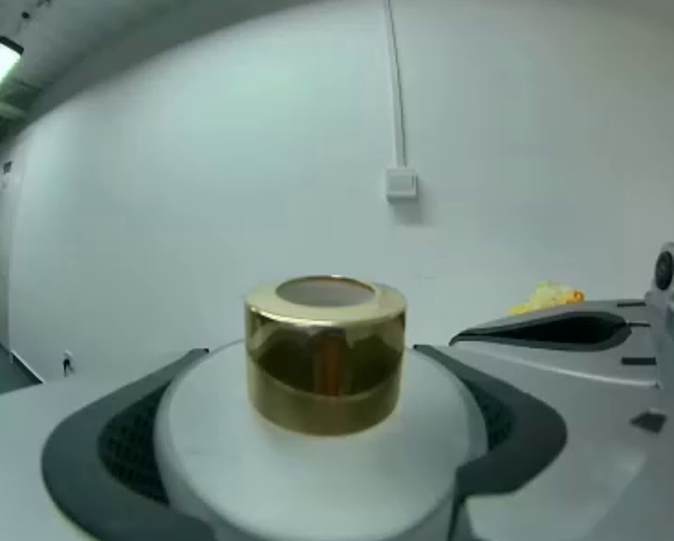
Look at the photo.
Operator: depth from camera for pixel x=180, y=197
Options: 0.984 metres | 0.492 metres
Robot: 0.984 metres
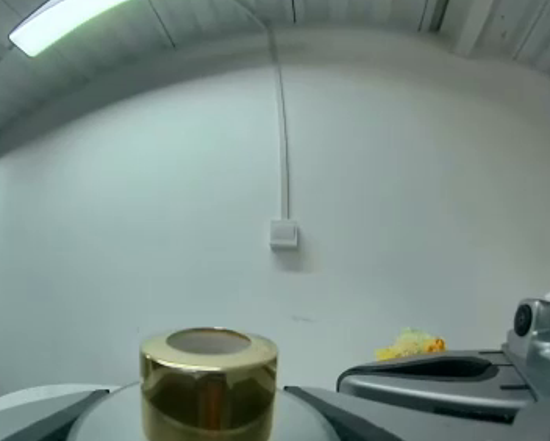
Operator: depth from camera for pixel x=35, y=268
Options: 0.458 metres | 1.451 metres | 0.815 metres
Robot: 0.815 metres
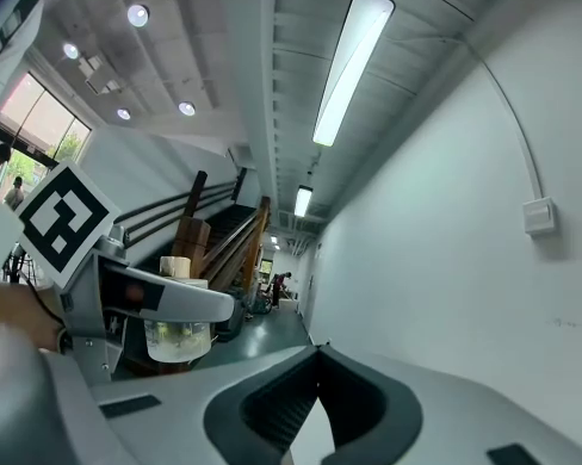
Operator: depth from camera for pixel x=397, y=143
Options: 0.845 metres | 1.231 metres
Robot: 1.231 metres
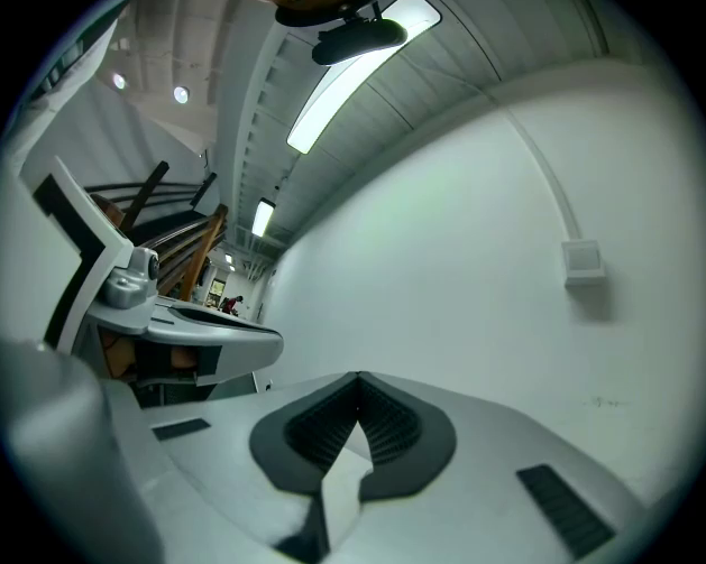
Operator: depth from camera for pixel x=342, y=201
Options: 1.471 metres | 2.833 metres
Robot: 1.471 metres
